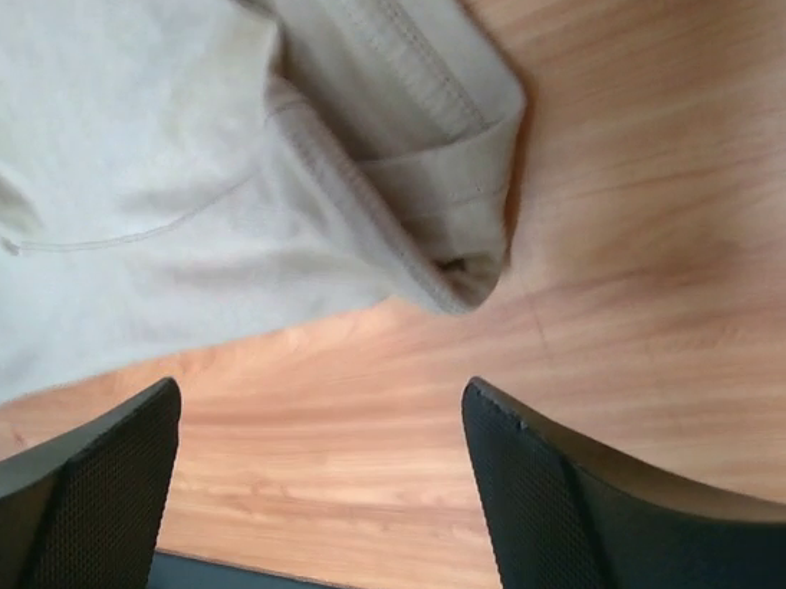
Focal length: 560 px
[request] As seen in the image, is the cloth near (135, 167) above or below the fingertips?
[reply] In the image, the cloth near (135, 167) is above the fingertips.
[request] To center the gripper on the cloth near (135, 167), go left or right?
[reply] Hmm, left.
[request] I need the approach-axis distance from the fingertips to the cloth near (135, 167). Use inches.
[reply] The cloth near (135, 167) is 4.6 inches ahead.
